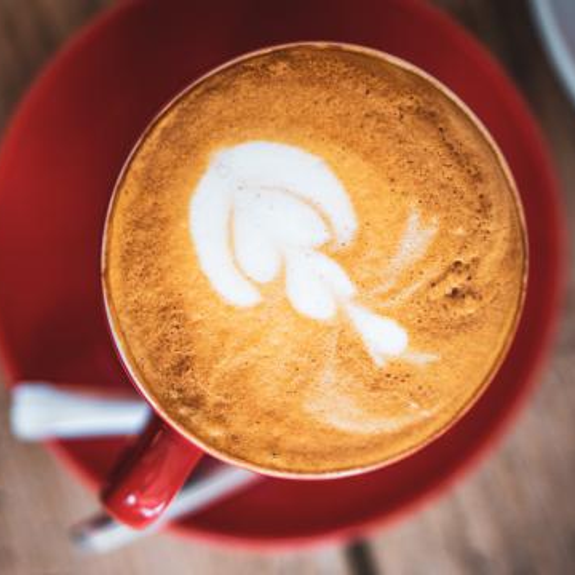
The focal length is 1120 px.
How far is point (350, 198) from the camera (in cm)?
25.0
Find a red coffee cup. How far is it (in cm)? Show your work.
Location: (182, 446)
Edges: (120, 518), (451, 91)
Size in pixels = sqrt((451 - 120)**2 + (518 - 91)**2) = 540 px
Actual size ~ 12.2 cm
Distance from the camera = focal length * actual size / size in pixels = 1120 * 12.2 / 540 = 25.3 cm
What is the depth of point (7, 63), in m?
0.334
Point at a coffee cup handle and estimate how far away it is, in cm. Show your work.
Location: (149, 475)
Edges: (118, 519), (178, 433)
Size in pixels = sqrt((178 - 118)**2 + (519 - 433)**2) = 105 px
Actual size ~ 2.4 cm
Distance from the camera = focal length * actual size / size in pixels = 1120 * 2.4 / 105 = 25.6 cm
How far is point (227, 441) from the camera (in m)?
0.252
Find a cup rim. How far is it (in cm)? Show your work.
Location: (118, 336)
Edges: (189, 441), (438, 80)
Size in pixels = sqrt((438 - 189)**2 + (441 - 80)**2) = 439 px
Actual size ~ 9.9 cm
Distance from the camera = focal length * actual size / size in pixels = 1120 * 9.9 / 439 = 25.3 cm
